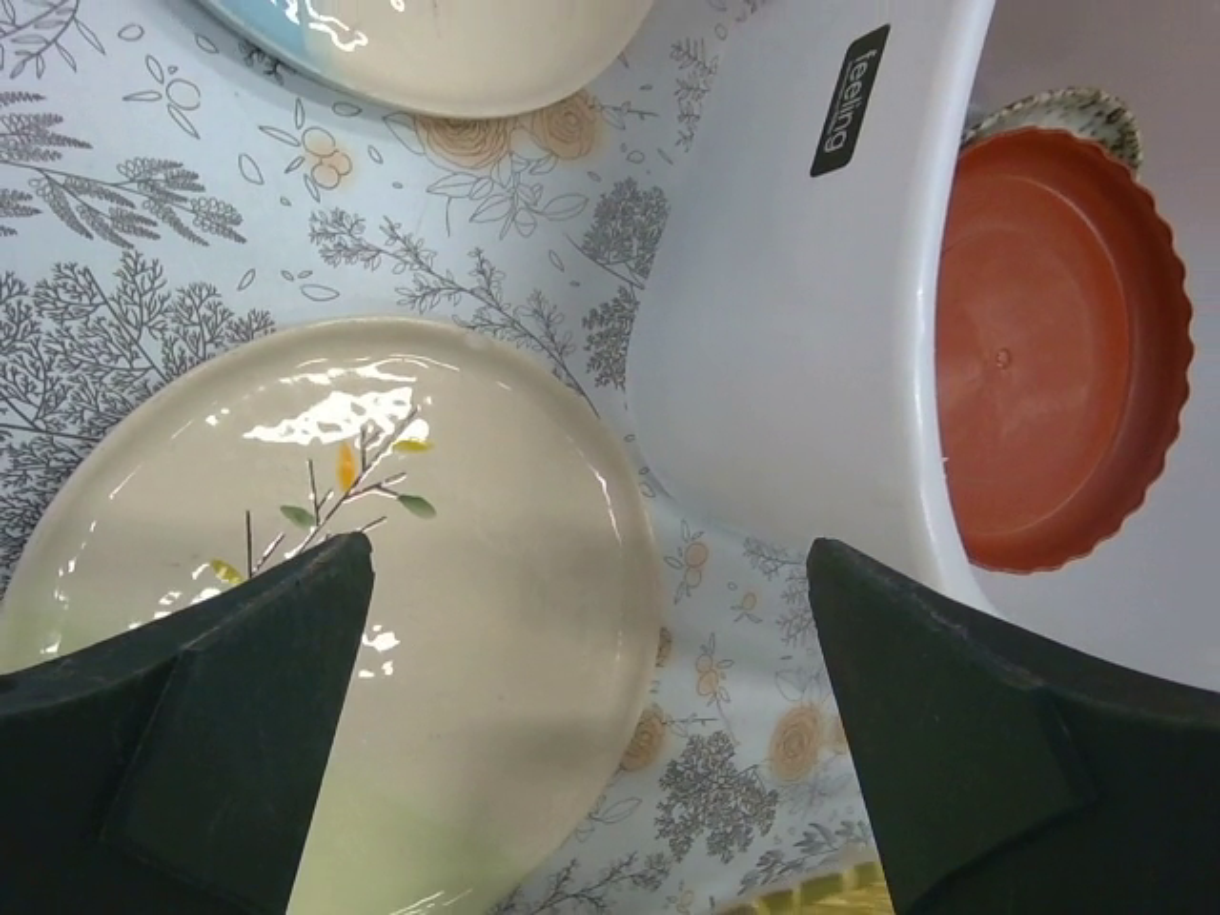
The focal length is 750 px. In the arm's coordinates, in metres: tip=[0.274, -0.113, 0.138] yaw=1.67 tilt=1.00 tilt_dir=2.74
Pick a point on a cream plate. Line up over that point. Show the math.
Cream plate: at (509, 649)
Spot straight below the gripper: (385, 506)
Error right in the image ≈ 0.047 m
Error up in the image ≈ -0.055 m
Image right, in the arm's axes = (cos(yaw), sin(yaw)) = (cos(1.67), sin(1.67)) = (-0.099, 0.995)
Image up, in the arm's axes = (-sin(yaw), cos(yaw)) = (-0.995, -0.099)
Move = error right × image right + error up × image up = 0.047 × (-0.099, 0.995) + (-0.055) × (-0.995, -0.099) = (0.050, 0.052) m
New position = tip + move = (0.274, -0.113) + (0.050, 0.052) = (0.324, -0.061) m
Distance to move = √(0.050² + 0.052²) = 0.072 m
Lined up before the move (within 0.02 m)? 0.072 ≥ 0.02, so no
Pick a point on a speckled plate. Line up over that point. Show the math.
Speckled plate: at (447, 58)
Spot straight below the gripper: (385, 506)
Error right in the image ≈ 0.019 m
Error up in the image ≈ 0.143 m
Image right, in the arm's axes = (cos(yaw), sin(yaw)) = (cos(1.67), sin(1.67)) = (-0.099, 0.995)
Image up, in the arm's axes = (-sin(yaw), cos(yaw)) = (-0.995, -0.099)
Move = error right × image right + error up × image up = 0.019 × (-0.099, 0.995) + 0.143 × (-0.995, -0.099) = (-0.144, 0.005) m
New position = tip + move = (0.274, -0.113) + (-0.144, 0.005) = (0.130, -0.108) m
Distance to move = √((-0.144)² + 0.005²) = 0.144 m
Lined up before the move (within 0.02 m)? 0.144 ≥ 0.02, so no
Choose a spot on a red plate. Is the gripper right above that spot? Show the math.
Red plate: at (1064, 347)
Spot straight below the gripper: (385, 506)
Error right in the image ≈ 0.268 m
Error up in the image ≈ 0.060 m
Image right, in the arm's axes = (cos(yaw), sin(yaw)) = (cos(1.67), sin(1.67)) = (-0.099, 0.995)
Image up, in the arm's axes = (-sin(yaw), cos(yaw)) = (-0.995, -0.099)
Move = error right × image right + error up × image up = 0.268 × (-0.099, 0.995) + 0.060 × (-0.995, -0.099) = (-0.086, 0.261) m
New position = tip + move = (0.274, -0.113) + (-0.086, 0.261) = (0.188, 0.148) m
Distance to move = √((-0.086)² + 0.261²) = 0.275 m
Lined up (within 0.02 m)? 0.275 ≥ 0.02, so no
